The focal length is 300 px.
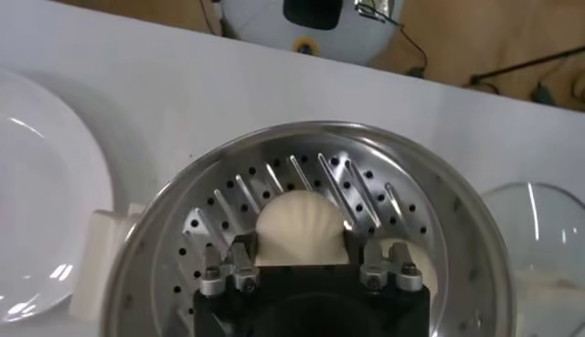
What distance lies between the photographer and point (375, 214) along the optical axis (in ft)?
0.921

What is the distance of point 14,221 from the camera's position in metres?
0.388

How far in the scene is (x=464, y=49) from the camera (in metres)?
1.202

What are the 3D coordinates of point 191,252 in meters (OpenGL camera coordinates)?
(-0.094, -0.072, -0.271)

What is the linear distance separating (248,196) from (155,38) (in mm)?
268

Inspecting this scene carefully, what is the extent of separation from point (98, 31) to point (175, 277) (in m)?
0.327

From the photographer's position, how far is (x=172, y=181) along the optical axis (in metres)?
0.190

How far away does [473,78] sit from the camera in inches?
47.46

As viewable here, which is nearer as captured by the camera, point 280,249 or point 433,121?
point 280,249

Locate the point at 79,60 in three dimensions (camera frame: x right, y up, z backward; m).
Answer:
(-0.276, 0.141, -0.382)

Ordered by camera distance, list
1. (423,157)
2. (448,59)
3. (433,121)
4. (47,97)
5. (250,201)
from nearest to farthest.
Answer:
(423,157), (250,201), (47,97), (433,121), (448,59)

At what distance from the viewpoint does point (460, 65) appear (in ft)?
3.952

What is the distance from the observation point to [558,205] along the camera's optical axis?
45.7 centimetres

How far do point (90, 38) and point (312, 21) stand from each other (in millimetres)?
649

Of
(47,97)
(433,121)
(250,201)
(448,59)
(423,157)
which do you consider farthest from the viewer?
(448,59)

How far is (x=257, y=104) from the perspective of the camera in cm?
41.2

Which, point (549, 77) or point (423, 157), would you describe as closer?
point (423, 157)

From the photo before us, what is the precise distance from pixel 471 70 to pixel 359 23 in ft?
1.900

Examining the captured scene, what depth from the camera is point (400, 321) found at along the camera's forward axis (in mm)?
133

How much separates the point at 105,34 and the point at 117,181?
0.189m

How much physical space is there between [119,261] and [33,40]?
0.354 m

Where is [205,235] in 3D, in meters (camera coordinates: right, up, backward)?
(-0.081, -0.057, -0.270)

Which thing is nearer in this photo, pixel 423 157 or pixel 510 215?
pixel 423 157
